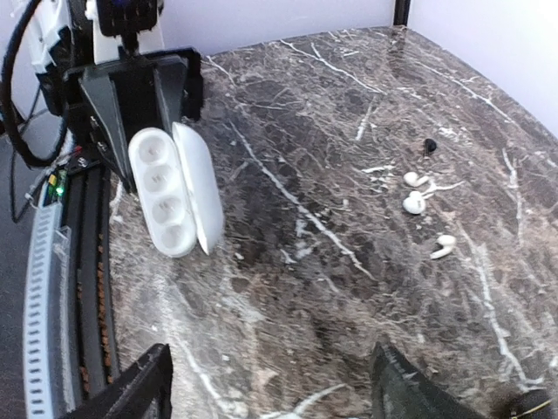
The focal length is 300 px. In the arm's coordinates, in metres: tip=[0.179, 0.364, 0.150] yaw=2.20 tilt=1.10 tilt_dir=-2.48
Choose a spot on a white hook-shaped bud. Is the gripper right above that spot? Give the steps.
White hook-shaped bud: pixel (446, 240)
Where the gripper would land: (283, 386)
Gap right in the picture ~ 0.163 m
Gap up in the picture ~ 0.117 m
Picture right, in the arm's axes = (cos(yaw), sin(yaw)) = (cos(2.20), sin(2.20)) = (-0.589, 0.808)
Picture up, in the arm's axes = (-sin(yaw), cos(yaw)) = (-0.808, -0.589)
Move = gap right * picture right + gap up * picture up = 0.163 * (-0.589, 0.808) + 0.117 * (-0.808, -0.589) = (-0.191, 0.063) m
New position = tip + move = (0.179, 0.364) + (-0.191, 0.063) = (-0.012, 0.427) m
Distance to move = sqrt((-0.191)**2 + 0.063**2) = 0.201 m
Lined up (within 0.02 m)? 0.201 >= 0.02, so no
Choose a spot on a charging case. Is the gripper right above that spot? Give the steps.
Charging case: pixel (173, 172)
Where the gripper would land: (283, 386)
Gap right in the picture ~ -0.045 m
Gap up in the picture ~ 0.080 m
Picture right, in the arm's axes = (cos(yaw), sin(yaw)) = (cos(2.20), sin(2.20)) = (-0.589, 0.808)
Picture up, in the arm's axes = (-sin(yaw), cos(yaw)) = (-0.808, -0.589)
Move = gap right * picture right + gap up * picture up = -0.045 * (-0.589, 0.808) + 0.080 * (-0.808, -0.589) = (-0.038, -0.083) m
New position = tip + move = (0.179, 0.364) + (-0.038, -0.083) = (0.141, 0.281) m
Distance to move = sqrt((-0.038)**2 + (-0.083)**2) = 0.091 m
Lined up (within 0.02 m)? 0.091 >= 0.02, so no
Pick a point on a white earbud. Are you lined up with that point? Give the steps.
White earbud: pixel (411, 179)
Where the gripper would land: (283, 386)
Gap right in the picture ~ 0.147 m
Gap up in the picture ~ 0.196 m
Picture right, in the arm's axes = (cos(yaw), sin(yaw)) = (cos(2.20), sin(2.20)) = (-0.589, 0.808)
Picture up, in the arm's axes = (-sin(yaw), cos(yaw)) = (-0.808, -0.589)
Move = gap right * picture right + gap up * picture up = 0.147 * (-0.589, 0.808) + 0.196 * (-0.808, -0.589) = (-0.245, 0.003) m
New position = tip + move = (0.179, 0.364) + (-0.245, 0.003) = (-0.066, 0.367) m
Distance to move = sqrt((-0.245)**2 + 0.003**2) = 0.245 m
Lined up (within 0.02 m)? 0.245 >= 0.02, so no
